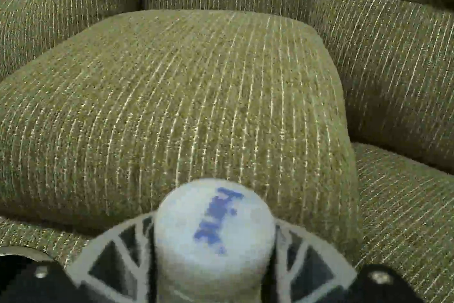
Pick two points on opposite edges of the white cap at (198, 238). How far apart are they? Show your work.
Physical size ~ 3.5 cm
Endpoints: (154, 234), (273, 245)
Size in the image = sqrt((273 - 154)**2 + (245 - 234)**2) = 120 px
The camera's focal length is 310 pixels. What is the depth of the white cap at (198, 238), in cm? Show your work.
Depth = focal length * physical size / size in the image = 310 * 3.5 / 120 = 9.0 cm
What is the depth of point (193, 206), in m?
0.091
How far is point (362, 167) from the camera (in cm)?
39.3
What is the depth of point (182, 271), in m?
0.081
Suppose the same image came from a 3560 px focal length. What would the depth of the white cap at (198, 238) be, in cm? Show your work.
Depth = focal length * physical size / size in the image = 3560 * 3.5 / 120 = 103.8 cm
